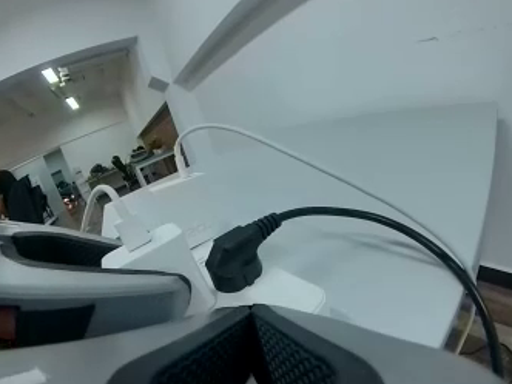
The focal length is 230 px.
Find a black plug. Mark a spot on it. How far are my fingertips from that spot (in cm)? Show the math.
Where the fingertips would meet: at (244, 303), depth: about 10.7 cm
Black plug: at (232, 261), depth: about 13.8 cm
Forward = object depth - fingertip depth = 13.8 - 10.7 = 3.1 cm
Right of the fingertips: about -0.9 cm
Down from the fingertips: about -1.2 cm
Distance = sqrt(forward^2 + right^2 + down^2) = sqrt(3.1^2 + (-0.9)^2 + (-1.2)^2) = 3.4 cm
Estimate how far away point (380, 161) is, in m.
0.374
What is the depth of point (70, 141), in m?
4.750
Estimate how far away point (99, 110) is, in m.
5.024
